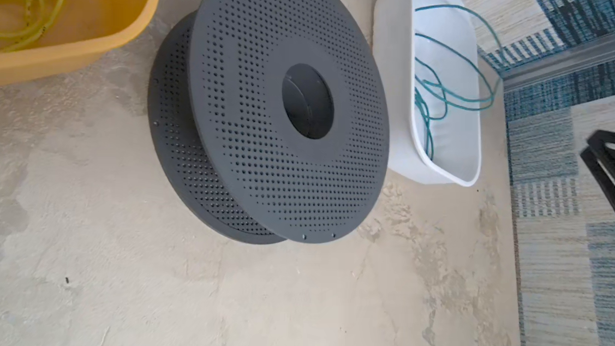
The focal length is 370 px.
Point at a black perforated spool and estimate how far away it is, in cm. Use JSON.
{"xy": [191, 174], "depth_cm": 27.7}
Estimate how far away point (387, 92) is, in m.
0.41
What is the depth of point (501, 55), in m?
0.74
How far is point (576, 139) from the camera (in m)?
0.70
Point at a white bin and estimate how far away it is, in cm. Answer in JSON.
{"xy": [428, 170], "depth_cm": 39.9}
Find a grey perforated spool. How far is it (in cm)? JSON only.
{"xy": [286, 88], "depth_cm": 28.0}
